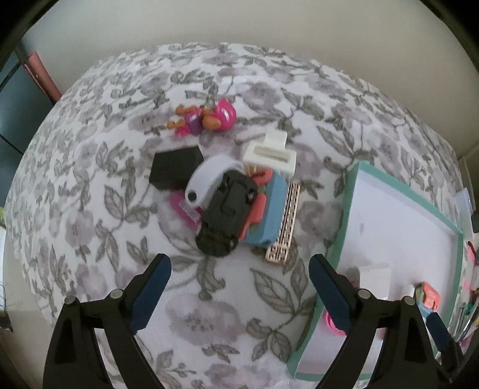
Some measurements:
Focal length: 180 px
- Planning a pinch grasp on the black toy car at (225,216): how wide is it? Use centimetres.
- 3.4 centimetres
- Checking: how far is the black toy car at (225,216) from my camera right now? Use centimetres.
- 15.2 centimetres
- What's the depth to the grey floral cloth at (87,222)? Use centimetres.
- 18.5 centimetres
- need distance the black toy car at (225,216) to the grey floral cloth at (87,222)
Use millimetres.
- 196 millimetres
